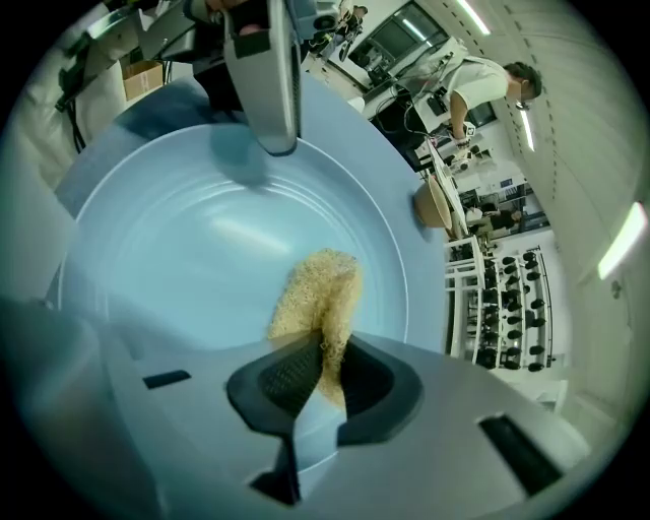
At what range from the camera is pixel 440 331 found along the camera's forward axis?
0.895 ft

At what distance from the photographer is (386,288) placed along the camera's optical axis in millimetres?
150

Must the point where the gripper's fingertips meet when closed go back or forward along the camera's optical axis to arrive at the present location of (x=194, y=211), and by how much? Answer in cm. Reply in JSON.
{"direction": "back", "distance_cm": 2.5}

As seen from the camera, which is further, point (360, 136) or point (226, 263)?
point (360, 136)

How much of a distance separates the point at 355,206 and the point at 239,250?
107mm

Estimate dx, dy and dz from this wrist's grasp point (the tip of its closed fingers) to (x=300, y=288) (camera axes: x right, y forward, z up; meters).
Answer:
(-0.017, 0.011, 0.028)

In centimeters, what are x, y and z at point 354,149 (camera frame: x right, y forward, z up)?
(3.8, 20.6, 16.4)

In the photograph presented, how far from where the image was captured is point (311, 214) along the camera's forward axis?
0.13 m

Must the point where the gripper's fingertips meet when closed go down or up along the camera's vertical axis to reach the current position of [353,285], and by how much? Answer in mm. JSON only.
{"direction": "up", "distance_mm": 32}

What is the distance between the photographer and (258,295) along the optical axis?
0.327 ft

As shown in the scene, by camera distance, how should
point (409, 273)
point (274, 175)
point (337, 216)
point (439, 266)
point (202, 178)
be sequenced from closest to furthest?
1. point (202, 178)
2. point (274, 175)
3. point (337, 216)
4. point (409, 273)
5. point (439, 266)

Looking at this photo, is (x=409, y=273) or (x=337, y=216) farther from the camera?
(x=409, y=273)

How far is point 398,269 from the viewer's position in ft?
0.48

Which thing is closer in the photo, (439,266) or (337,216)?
(337,216)

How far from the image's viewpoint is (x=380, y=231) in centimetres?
14.5

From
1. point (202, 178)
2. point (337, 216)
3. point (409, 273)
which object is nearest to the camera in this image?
point (202, 178)

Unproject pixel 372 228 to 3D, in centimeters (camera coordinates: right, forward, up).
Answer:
(4.1, 14.6, 2.8)

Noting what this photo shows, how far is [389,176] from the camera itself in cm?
24.8

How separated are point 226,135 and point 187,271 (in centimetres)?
9.6

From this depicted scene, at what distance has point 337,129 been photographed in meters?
0.19

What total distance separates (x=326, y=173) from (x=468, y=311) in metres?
4.02

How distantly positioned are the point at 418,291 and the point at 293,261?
0.22 m

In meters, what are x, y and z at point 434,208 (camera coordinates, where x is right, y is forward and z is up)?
(0.190, 0.243, 0.087)

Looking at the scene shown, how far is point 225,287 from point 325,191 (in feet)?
0.37

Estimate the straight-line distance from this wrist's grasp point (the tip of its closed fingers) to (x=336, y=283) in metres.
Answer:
0.04

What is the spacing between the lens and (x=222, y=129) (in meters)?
0.07

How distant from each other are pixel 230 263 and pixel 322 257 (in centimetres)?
6.9
